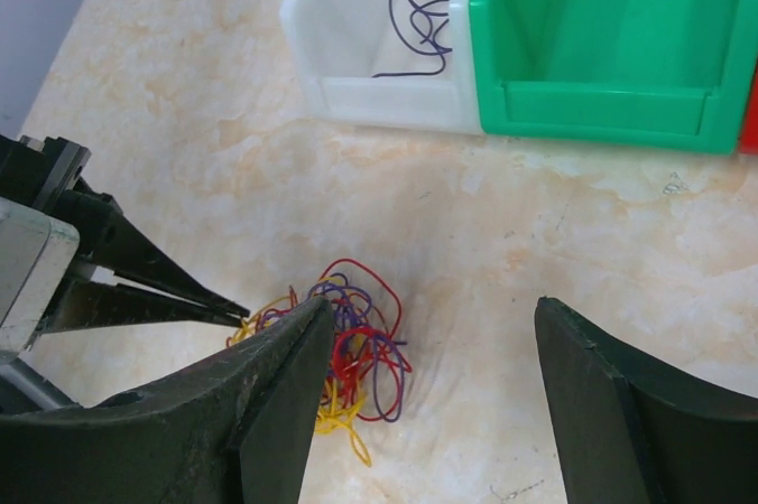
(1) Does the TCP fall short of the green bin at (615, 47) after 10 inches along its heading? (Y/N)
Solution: N
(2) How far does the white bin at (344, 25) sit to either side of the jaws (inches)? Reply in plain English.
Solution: Measured sideways from the fingers, the position of the white bin at (344, 25) is 2.5 inches to the left.
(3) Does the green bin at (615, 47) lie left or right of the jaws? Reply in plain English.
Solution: The side of the gripper that the green bin at (615, 47) is on is the right.
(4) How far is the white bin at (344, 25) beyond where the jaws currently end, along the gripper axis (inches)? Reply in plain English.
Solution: The approach-axis offset between the TCP and the white bin at (344, 25) is 8.9 inches.
